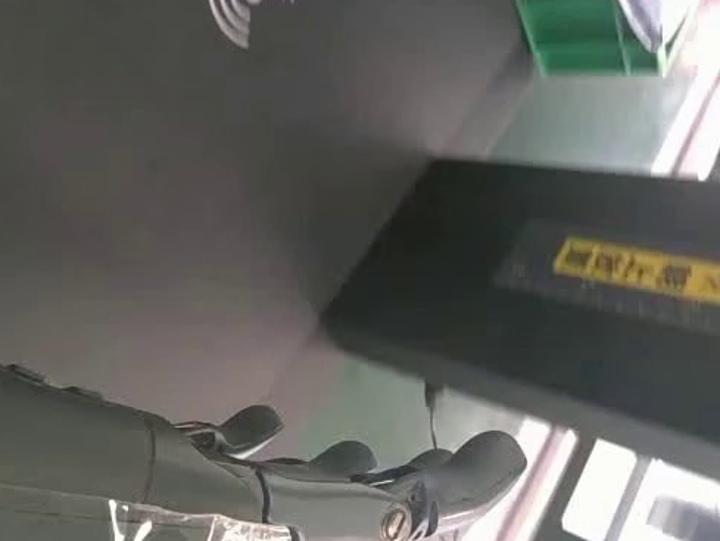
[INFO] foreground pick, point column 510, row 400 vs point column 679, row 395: point column 679, row 395
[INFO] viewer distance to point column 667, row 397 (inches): 9
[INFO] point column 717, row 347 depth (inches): 9
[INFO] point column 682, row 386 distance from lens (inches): 9
